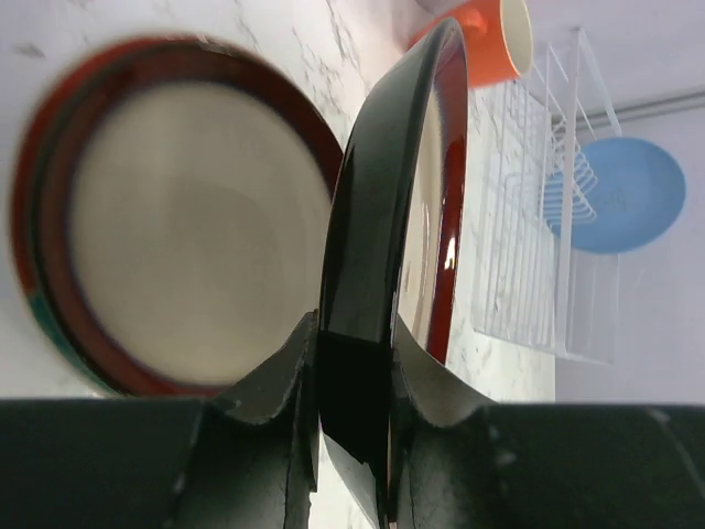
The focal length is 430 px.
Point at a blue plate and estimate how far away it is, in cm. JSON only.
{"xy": [637, 197], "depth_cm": 66.4}
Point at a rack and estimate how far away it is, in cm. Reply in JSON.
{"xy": [544, 294], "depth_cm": 77.4}
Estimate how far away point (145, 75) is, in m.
0.206
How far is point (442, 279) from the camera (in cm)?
27.5
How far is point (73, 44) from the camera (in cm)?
21.0
